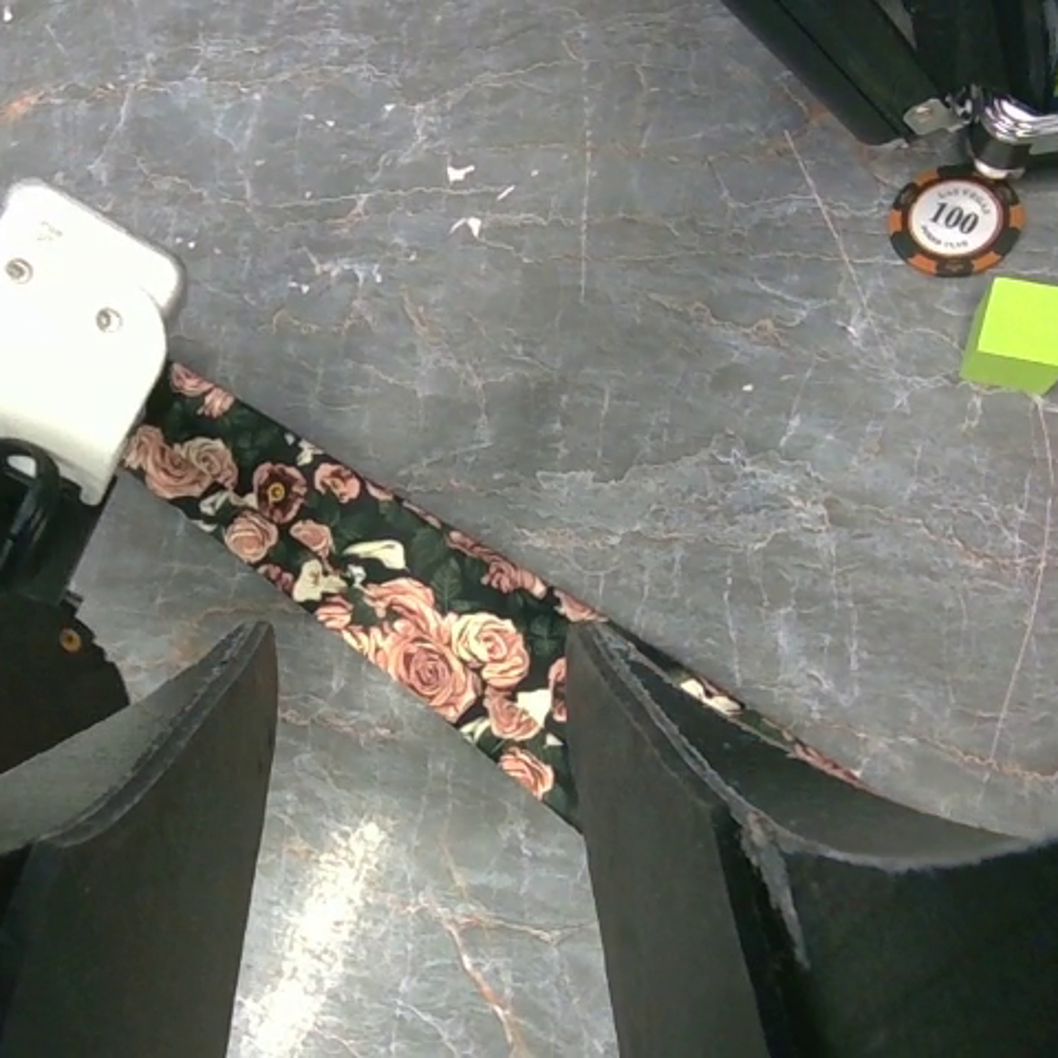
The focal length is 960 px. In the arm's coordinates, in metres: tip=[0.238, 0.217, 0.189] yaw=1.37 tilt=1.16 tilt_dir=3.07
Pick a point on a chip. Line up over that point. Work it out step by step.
Chip: at (957, 214)
Going straight down, the gripper lands at: (583, 714)
Offset right in the image: about 0.131 m
Offset up in the image: about 0.158 m
Image right, in the arm's axes = (cos(yaw), sin(yaw)) = (cos(1.37), sin(1.37)) = (0.199, 0.980)
Image up, in the arm's axes = (-sin(yaw), cos(yaw)) = (-0.980, 0.199)
Move = offset right * image right + offset up * image up = 0.131 * (0.199, 0.980) + 0.158 * (-0.980, 0.199) = (-0.129, 0.160) m
Target = tip + move = (0.238, 0.217) + (-0.129, 0.160) = (0.109, 0.377) m
Length of the move = sqrt((-0.129)^2 + 0.160^2) = 0.206 m
Lined up before moving (within 0.02 m)? 0.206 >= 0.02, so no
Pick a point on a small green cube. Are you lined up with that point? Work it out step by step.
Small green cube: at (1028, 325)
Going straight down, the gripper lands at: (583, 714)
Offset right in the image: about 0.139 m
Offset up in the image: about 0.108 m
Image right, in the arm's axes = (cos(yaw), sin(yaw)) = (cos(1.37), sin(1.37)) = (0.199, 0.980)
Image up, in the arm's axes = (-sin(yaw), cos(yaw)) = (-0.980, 0.199)
Move = offset right * image right + offset up * image up = 0.139 * (0.199, 0.980) + 0.108 * (-0.980, 0.199) = (-0.078, 0.158) m
Target = tip + move = (0.238, 0.217) + (-0.078, 0.158) = (0.160, 0.375) m
Length of the move = sqrt((-0.078)^2 + 0.158^2) = 0.176 m
Lined up (within 0.02 m)? 0.176 >= 0.02, so no
